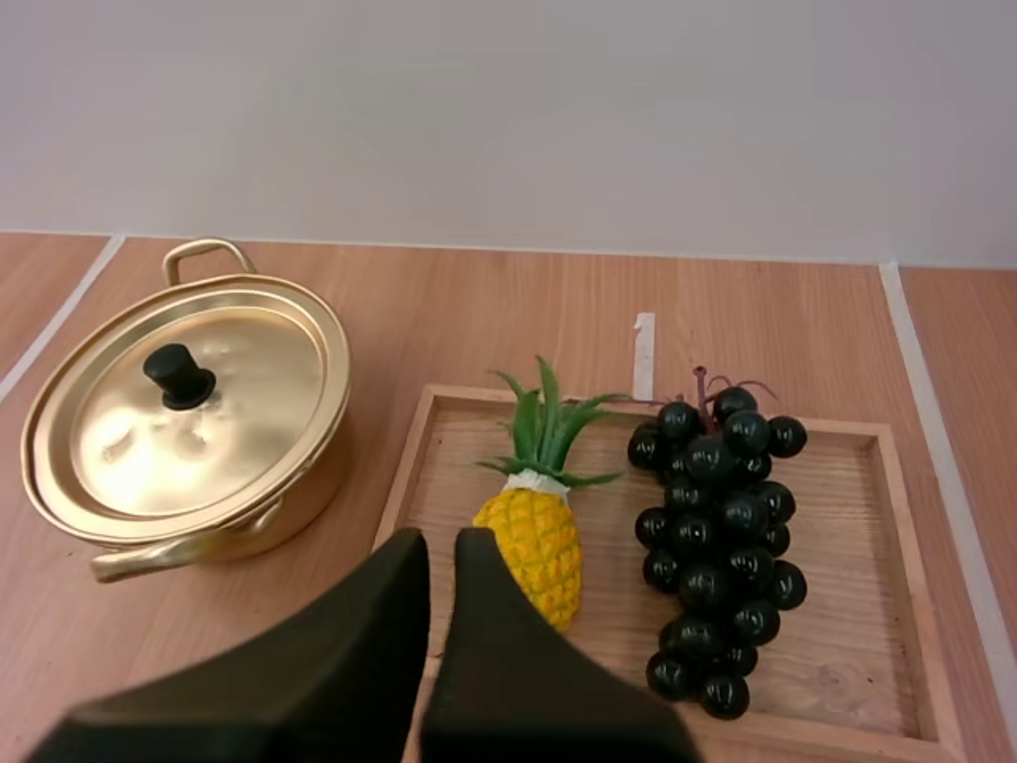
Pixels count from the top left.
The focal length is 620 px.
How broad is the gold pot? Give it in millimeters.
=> 162 millimeters
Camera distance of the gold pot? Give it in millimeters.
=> 300 millimeters
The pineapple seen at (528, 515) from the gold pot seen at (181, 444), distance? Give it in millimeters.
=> 174 millimeters
